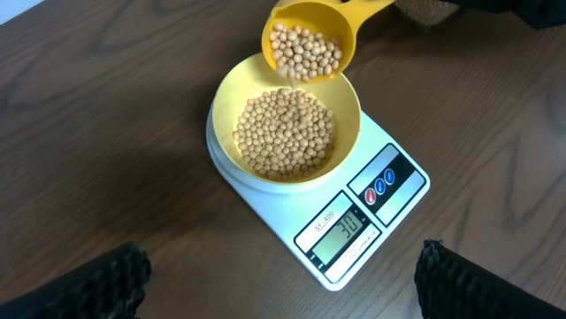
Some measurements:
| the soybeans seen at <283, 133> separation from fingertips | 19 cm |
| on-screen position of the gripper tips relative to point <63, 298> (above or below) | above |
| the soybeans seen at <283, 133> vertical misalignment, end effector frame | down by 3 cm |
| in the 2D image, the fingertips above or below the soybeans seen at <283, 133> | below |
